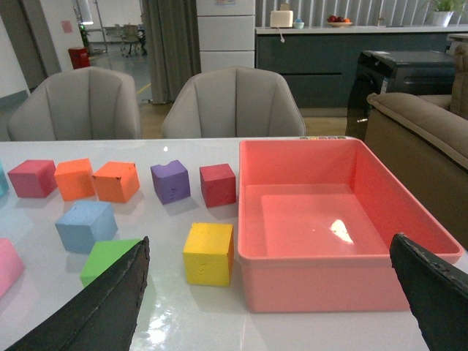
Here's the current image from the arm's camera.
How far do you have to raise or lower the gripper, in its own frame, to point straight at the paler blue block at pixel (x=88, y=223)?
Move 204 mm down.
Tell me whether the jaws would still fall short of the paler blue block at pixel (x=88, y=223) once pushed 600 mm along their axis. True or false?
False
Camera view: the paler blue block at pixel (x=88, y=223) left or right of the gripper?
Left, judging by the image.
